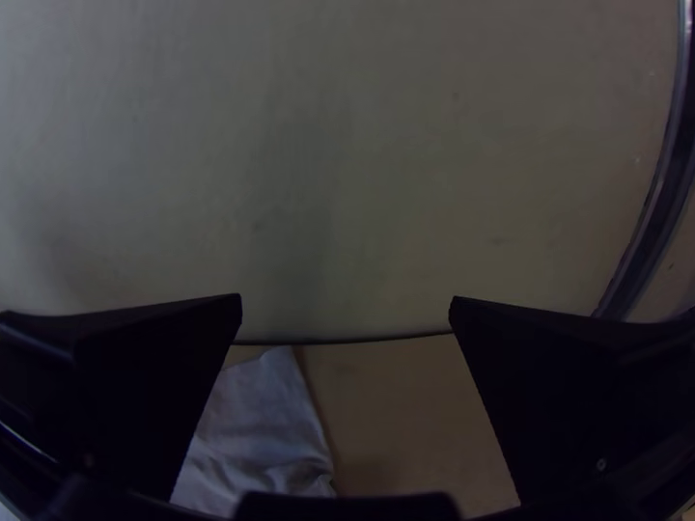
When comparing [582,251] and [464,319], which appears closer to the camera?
[464,319]

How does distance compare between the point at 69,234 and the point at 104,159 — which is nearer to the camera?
the point at 104,159

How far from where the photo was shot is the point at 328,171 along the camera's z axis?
28.7 centimetres

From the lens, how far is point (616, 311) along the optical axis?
1.435ft

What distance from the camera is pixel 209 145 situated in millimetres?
268

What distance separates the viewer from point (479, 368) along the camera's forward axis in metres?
0.087

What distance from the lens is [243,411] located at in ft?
1.189

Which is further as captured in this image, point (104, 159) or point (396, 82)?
point (104, 159)

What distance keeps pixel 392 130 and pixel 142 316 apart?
0.808 ft

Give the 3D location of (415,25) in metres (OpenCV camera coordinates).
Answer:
(0.052, -0.175, 0.200)

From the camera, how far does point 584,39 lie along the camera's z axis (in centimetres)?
18.7

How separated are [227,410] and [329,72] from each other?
38.5 cm

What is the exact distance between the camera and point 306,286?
0.383 metres

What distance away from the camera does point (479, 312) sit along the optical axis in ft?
0.288

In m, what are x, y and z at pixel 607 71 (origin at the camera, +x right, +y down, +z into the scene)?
(0.251, -0.169, 0.203)

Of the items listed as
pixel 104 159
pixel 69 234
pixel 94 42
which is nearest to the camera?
pixel 94 42

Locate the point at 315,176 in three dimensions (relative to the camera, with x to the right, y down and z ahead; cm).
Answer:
(-2.9, -7.5, 29.0)

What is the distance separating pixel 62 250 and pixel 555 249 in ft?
2.231

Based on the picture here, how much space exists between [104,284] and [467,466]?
533 mm

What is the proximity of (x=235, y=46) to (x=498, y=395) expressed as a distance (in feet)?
0.903

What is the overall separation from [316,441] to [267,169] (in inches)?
11.49

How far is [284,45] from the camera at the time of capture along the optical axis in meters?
0.212

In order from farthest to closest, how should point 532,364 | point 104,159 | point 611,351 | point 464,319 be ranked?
point 104,159 > point 464,319 > point 532,364 > point 611,351
